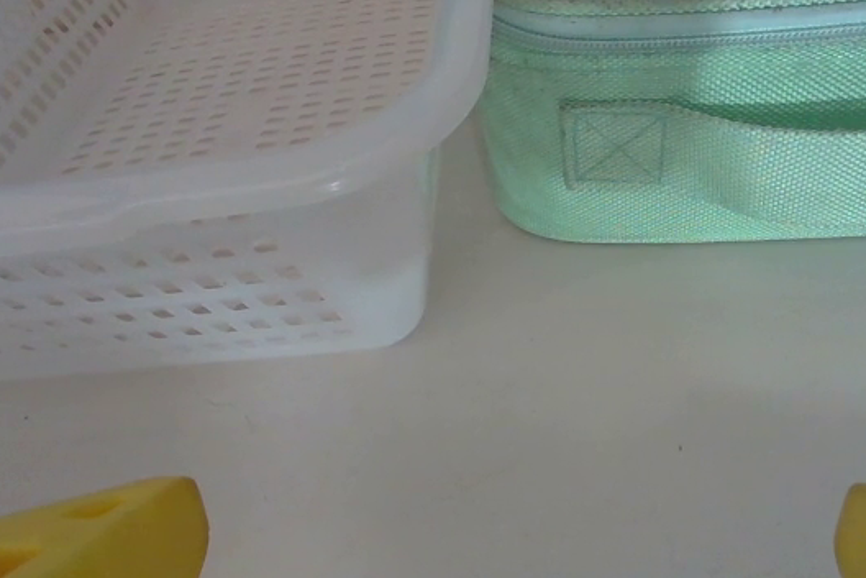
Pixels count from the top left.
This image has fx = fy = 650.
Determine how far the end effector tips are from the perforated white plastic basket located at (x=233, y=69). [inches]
12.5 inches.

